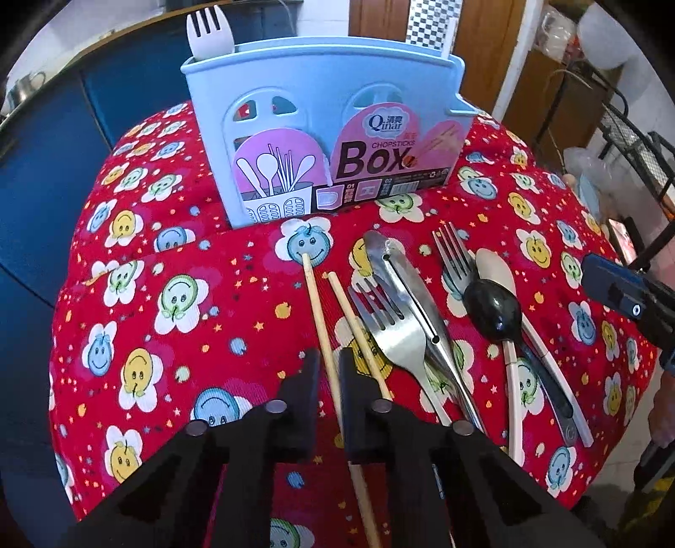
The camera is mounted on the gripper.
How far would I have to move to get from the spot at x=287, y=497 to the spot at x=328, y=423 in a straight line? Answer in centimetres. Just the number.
4.4

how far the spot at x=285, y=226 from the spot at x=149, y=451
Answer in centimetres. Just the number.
16.2

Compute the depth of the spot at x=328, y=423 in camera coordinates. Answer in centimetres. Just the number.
11.2

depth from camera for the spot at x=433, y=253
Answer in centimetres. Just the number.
15.6

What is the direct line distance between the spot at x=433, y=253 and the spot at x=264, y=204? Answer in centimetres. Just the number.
11.0

